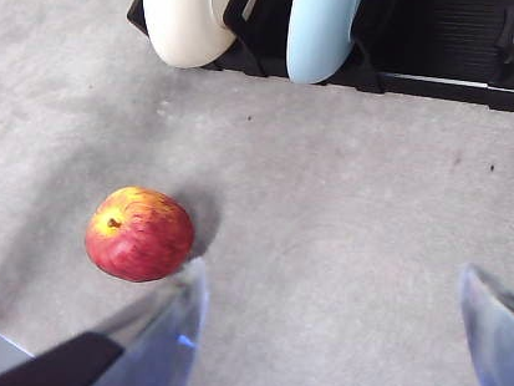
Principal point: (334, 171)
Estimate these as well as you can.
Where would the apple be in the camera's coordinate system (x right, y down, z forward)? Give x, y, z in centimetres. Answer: -14.3, 4.5, 41.6
